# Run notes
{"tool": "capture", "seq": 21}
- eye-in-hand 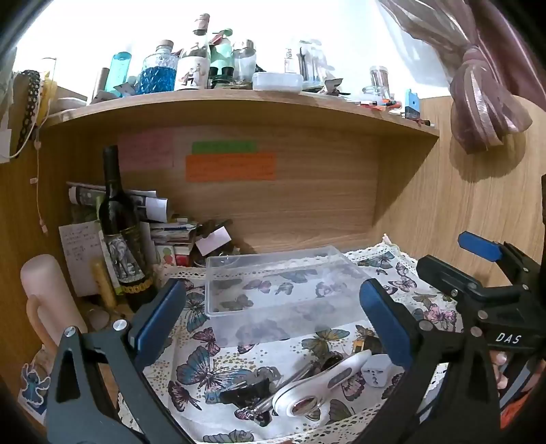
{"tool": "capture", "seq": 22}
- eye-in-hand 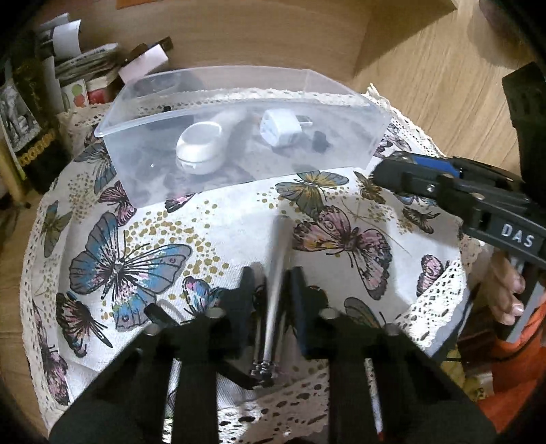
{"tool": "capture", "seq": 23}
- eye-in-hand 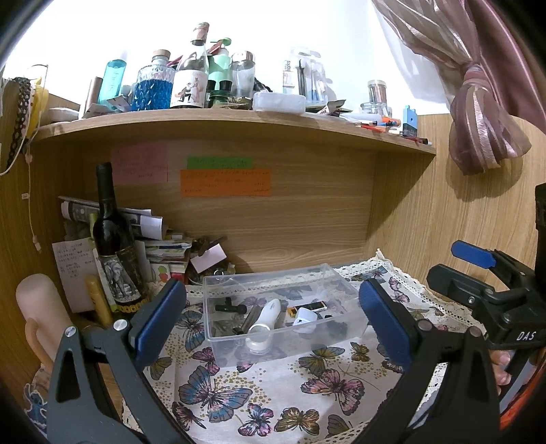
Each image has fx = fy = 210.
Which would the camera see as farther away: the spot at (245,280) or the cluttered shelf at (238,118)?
the spot at (245,280)
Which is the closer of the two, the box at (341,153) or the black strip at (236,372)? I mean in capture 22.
the black strip
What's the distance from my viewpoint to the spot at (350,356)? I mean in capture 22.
0.055 meters
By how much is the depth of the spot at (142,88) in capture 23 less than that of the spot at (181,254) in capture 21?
0.177 meters
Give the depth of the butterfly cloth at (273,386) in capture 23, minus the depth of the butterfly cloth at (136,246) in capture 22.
0.099 meters
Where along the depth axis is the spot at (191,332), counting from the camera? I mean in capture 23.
0.302 meters
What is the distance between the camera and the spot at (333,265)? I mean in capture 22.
0.140 meters
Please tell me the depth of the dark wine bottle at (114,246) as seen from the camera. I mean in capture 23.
0.244 meters
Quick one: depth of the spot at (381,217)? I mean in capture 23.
0.547 meters
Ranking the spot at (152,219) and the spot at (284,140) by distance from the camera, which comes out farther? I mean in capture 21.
the spot at (284,140)
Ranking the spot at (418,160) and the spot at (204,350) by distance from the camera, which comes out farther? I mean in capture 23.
the spot at (418,160)
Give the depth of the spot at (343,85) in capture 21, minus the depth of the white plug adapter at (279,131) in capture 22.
0.331 meters
